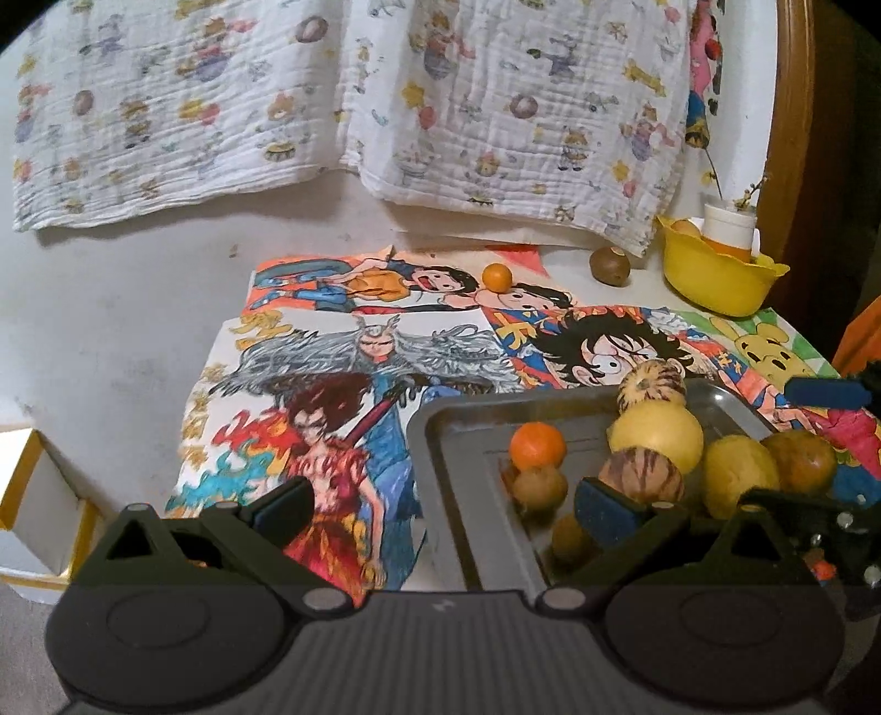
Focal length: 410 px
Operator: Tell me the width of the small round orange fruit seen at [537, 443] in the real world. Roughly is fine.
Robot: Around 3 centimeters.
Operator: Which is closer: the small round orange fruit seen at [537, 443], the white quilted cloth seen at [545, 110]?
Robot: The small round orange fruit.
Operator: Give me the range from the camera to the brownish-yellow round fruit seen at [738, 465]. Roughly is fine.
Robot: Around 18 centimeters.
